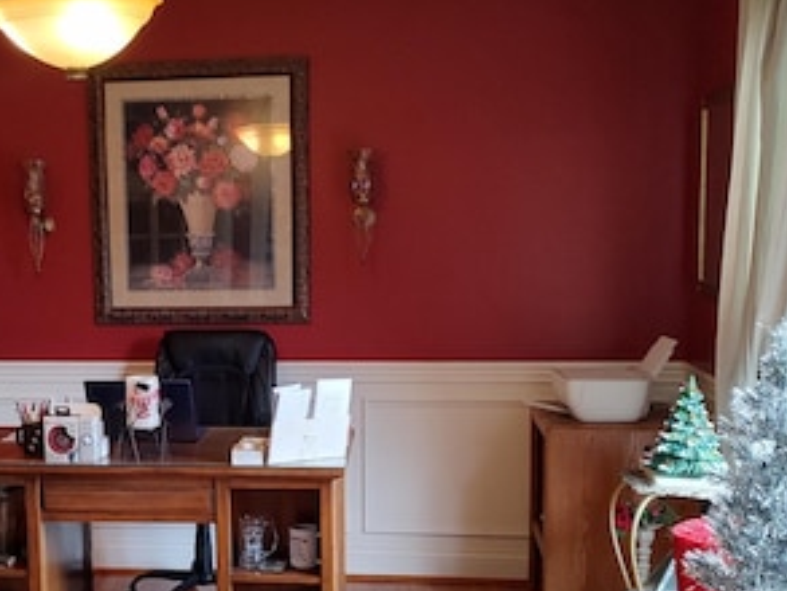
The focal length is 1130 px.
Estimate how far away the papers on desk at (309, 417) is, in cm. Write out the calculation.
Edge pixels: (320, 378), (320, 468)
Actual size: about 26.9 cm
Apparent size = 468 - 378 = 90 px
Distance = focal length * actual size / apparent size = 1130 * 26.9 / 90 = 337.7 cm
